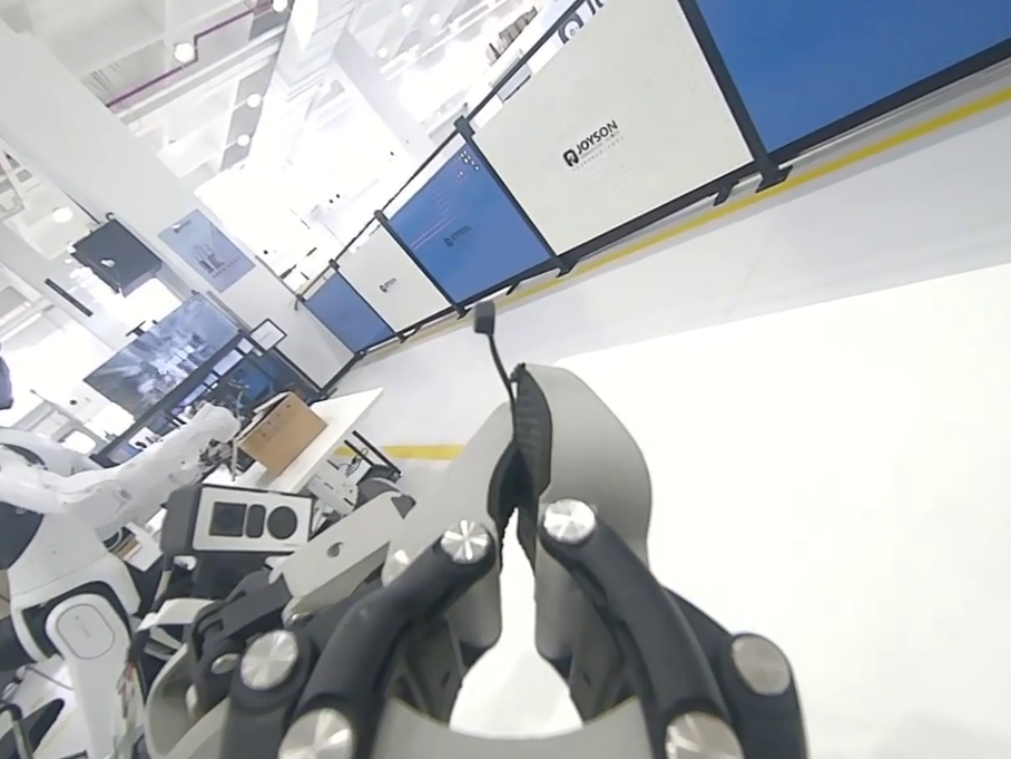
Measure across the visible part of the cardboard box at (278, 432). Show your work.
True size ≈ 23.2 cm
Endpoints: (253, 458), (306, 405)
Size in the image = sqrt((306 - 253)^2 + (458 - 405)^2) = 75 px
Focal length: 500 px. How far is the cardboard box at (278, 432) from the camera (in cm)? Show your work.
Distance from the camera = focal length * true size / size in the image = 500 * 23.2 / 75 = 154.7 cm
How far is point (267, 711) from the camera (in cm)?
6.9
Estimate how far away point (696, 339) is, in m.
0.56
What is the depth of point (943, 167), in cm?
154.3
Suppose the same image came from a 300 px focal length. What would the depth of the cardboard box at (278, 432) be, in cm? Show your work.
Distance from the camera = focal length * true size / size in the image = 300 * 23.2 / 75 = 92.8 cm
